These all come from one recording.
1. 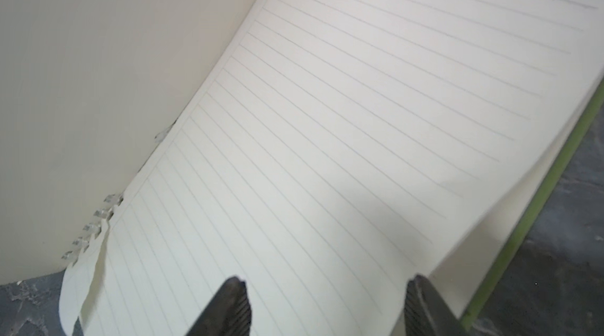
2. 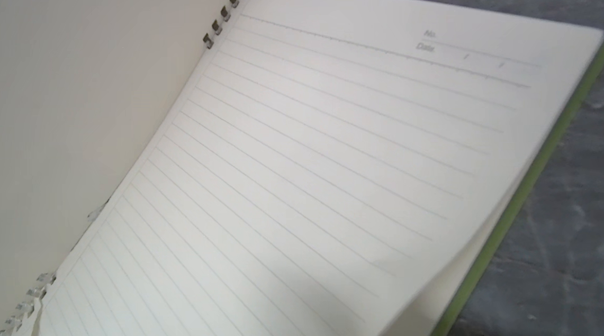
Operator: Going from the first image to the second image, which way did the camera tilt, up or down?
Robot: up
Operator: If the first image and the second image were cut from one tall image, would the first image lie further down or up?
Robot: down
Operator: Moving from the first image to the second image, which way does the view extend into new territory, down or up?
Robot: up
